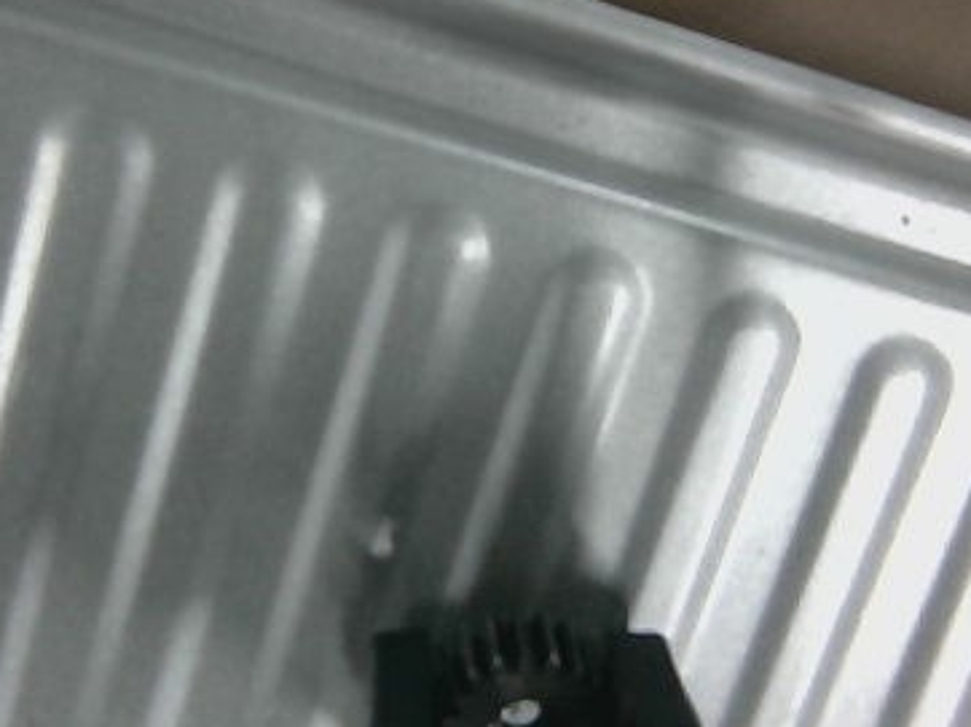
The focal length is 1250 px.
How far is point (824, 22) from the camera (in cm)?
14.5
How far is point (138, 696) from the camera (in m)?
0.153
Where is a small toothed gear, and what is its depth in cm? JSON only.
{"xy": [524, 720], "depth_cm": 14.1}
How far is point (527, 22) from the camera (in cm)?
13.4
